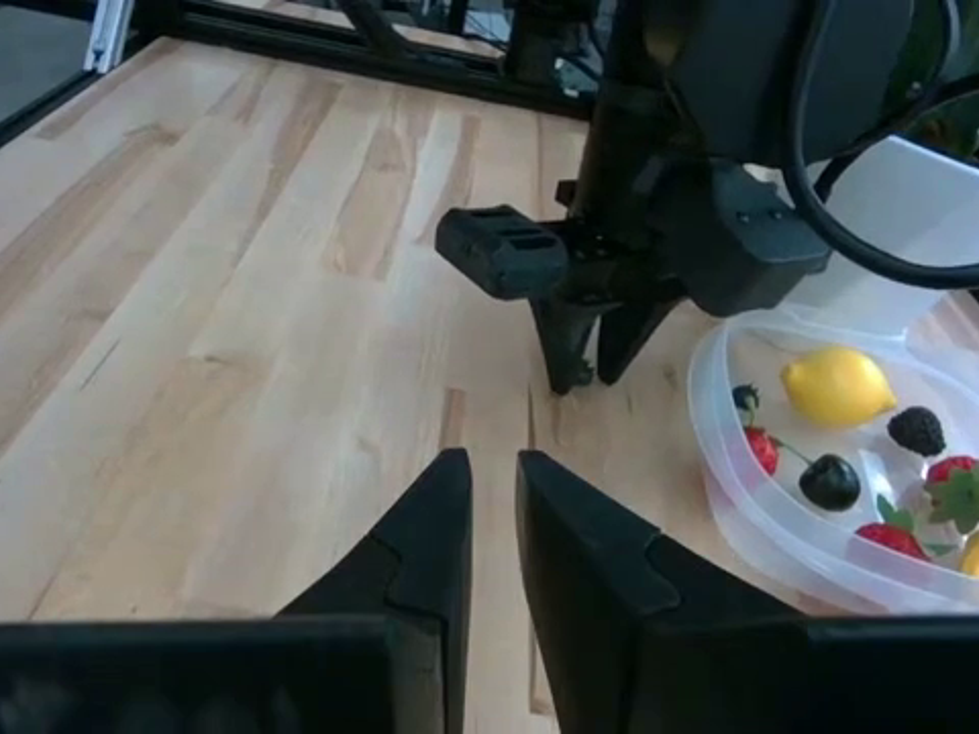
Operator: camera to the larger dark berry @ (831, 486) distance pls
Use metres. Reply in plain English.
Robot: The larger dark berry @ (831, 486) sits about 0.311 m away.
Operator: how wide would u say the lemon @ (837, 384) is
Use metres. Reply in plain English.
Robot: 0.046 m, roughly.
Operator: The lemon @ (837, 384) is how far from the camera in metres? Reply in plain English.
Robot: About 0.350 m from the camera.
